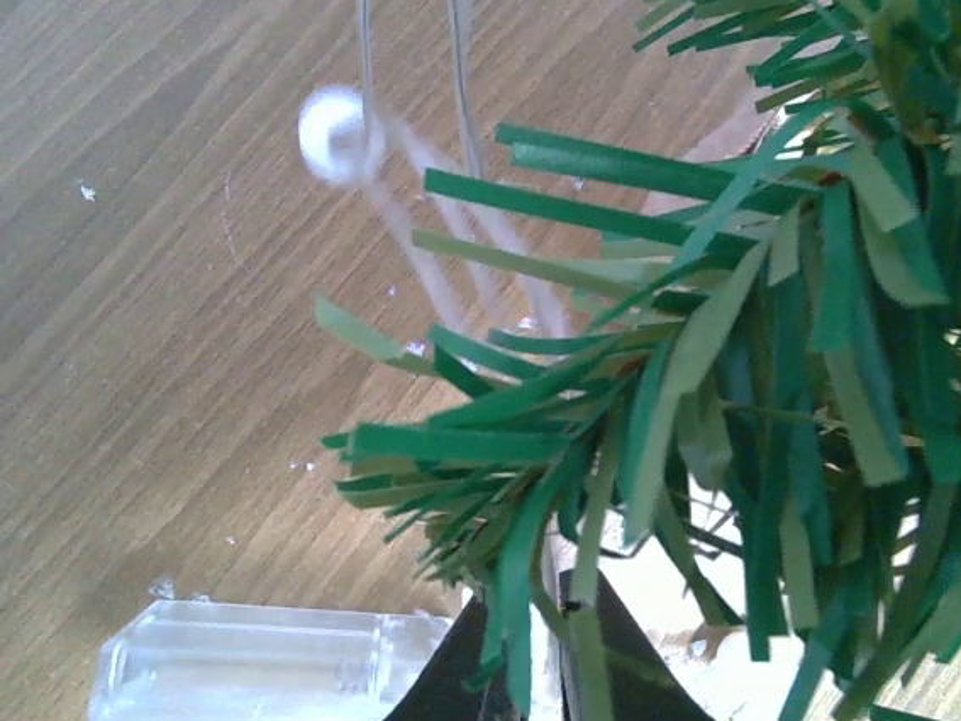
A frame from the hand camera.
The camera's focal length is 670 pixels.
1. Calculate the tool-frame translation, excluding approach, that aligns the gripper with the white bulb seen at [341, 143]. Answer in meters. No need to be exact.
0.05 to the left and 0.05 up
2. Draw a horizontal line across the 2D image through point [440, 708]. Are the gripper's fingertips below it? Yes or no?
no
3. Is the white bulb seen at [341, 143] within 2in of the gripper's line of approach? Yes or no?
no
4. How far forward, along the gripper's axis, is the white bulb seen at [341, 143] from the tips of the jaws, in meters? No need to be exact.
0.11
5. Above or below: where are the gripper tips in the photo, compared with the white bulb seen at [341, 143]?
below
